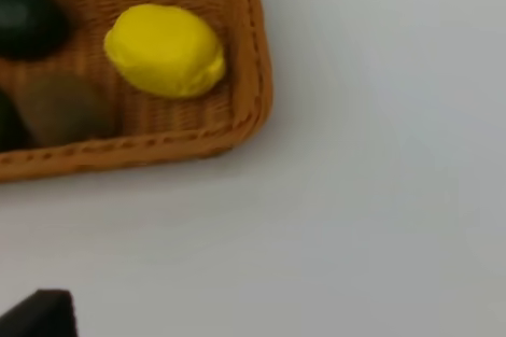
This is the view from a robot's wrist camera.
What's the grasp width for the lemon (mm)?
81 millimeters

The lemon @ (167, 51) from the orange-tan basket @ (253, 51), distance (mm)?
58 millimeters

